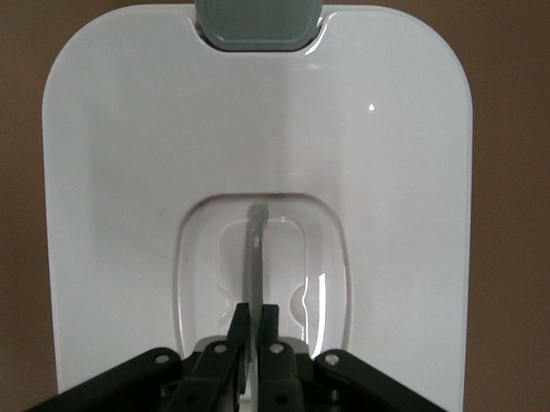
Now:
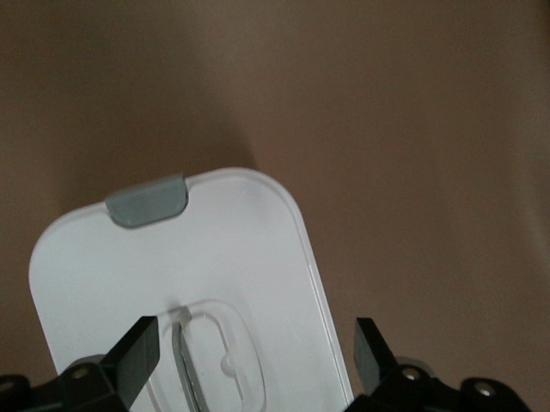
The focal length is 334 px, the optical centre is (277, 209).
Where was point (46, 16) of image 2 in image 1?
out of view
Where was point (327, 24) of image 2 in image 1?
out of view
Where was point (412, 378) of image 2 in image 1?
on the gripper
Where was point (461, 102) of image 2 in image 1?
out of view
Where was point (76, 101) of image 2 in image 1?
out of view
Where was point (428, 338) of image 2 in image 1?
[501, 367]
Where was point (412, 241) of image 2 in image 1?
[522, 247]
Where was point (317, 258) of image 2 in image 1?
hidden
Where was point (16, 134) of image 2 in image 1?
out of view
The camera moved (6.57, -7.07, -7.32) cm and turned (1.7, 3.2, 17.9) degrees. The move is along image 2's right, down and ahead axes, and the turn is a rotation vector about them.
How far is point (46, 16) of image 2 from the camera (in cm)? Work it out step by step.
In image 1: out of view, so can't triangulate
Depth by eye ≈ 40.2 cm
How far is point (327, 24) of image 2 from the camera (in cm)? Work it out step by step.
In image 1: out of view, so can't triangulate
Depth by eye ≈ 42.3 cm
